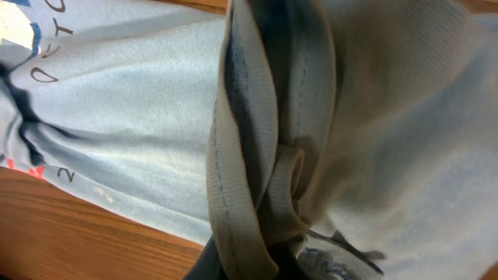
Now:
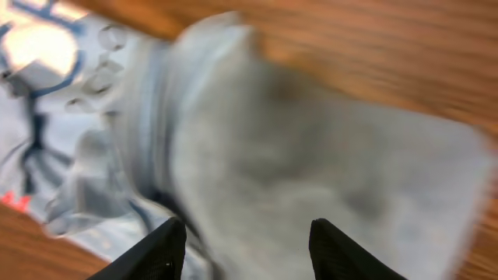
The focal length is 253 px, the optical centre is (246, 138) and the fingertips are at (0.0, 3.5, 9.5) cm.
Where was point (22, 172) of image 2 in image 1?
[25, 144]
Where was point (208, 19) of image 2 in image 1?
out of view
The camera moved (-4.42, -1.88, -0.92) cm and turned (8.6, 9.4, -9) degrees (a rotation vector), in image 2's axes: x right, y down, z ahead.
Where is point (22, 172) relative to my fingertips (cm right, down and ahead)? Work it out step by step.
Same point in image 1: (25, 144)
Lens distortion: small
Without the rotation = (25, 144) rotated by (-8.6, -9.4, 9) degrees = (-64, 142)
Disparity in x = -64 - 22 = -86 px
Pixels from centre = -64 - 246 = -310 px
Depth = (focal length * move right - pixels from centre * move ahead) / disparity = (253 * (-4.42) - (-310) * (-0.92)) / (-86) = (-1118.26 - 285.2) / (-86) = -1403.46 / (-86) = 16.3 cm
Right of the camera: about -14.6 cm
Down from the camera: about 2.2 cm
From the fingertips = (right, down, depth) - fingertips = (-14.6, 2.2, 16.3) - (0.0, 3.5, 9.5) = (-14.6, -1.3, 6.8) cm
Would the fingertips close on that exact spot? no
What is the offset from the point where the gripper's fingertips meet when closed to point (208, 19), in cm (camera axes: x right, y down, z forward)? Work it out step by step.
Same point in image 1: out of view, so can't triangulate
Estimated depth: about 14.3 cm
Right of the camera = (x - centre x) * depth / focal length = (208 - 246) * 14.3 / 253 = -2.1 cm
Down from the camera = (y - centre y) * depth / focal length = (19 - 138) * 14.3 / 253 = -6.7 cm
From the fingertips = (right, down, depth) - fingertips = (-2.1, -6.7, 14.3) - (0.0, 3.5, 9.5) = (-2.1, -10.2, 4.8) cm
Would the fingertips close on that exact spot? no
